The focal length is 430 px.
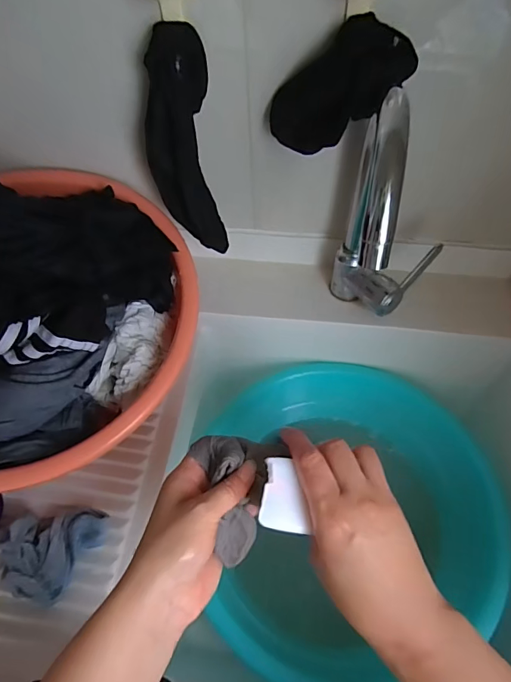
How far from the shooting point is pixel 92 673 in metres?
0.263

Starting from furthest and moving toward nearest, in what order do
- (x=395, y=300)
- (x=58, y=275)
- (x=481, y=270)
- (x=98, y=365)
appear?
1. (x=481, y=270)
2. (x=395, y=300)
3. (x=98, y=365)
4. (x=58, y=275)

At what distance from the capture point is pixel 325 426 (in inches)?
27.57

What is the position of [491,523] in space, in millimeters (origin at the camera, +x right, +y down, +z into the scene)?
(272, 211, 508)

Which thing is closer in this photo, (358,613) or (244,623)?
(358,613)

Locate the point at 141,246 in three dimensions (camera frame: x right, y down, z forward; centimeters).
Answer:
(-12.4, -10.2, 46.7)

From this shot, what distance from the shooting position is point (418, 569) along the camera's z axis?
0.964 ft

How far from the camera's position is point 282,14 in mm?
390

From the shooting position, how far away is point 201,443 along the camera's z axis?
0.363 meters

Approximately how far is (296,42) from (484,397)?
48.7 centimetres

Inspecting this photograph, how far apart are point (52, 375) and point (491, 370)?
53.1 cm

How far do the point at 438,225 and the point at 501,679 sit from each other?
0.475 m

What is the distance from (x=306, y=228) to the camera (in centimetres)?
56.7

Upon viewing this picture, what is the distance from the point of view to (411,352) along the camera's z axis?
2.151ft

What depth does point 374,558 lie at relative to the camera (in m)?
0.284

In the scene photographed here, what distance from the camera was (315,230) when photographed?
56.7cm

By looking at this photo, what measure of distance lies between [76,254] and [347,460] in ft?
0.987

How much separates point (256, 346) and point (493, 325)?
1.095 ft

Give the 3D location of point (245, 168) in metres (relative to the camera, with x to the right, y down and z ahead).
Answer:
(-0.011, -0.203, 0.509)

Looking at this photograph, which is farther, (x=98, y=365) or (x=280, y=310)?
(x=280, y=310)

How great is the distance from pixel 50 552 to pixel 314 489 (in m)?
0.262

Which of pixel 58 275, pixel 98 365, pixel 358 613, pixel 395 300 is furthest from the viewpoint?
pixel 395 300

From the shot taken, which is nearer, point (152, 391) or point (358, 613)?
point (358, 613)
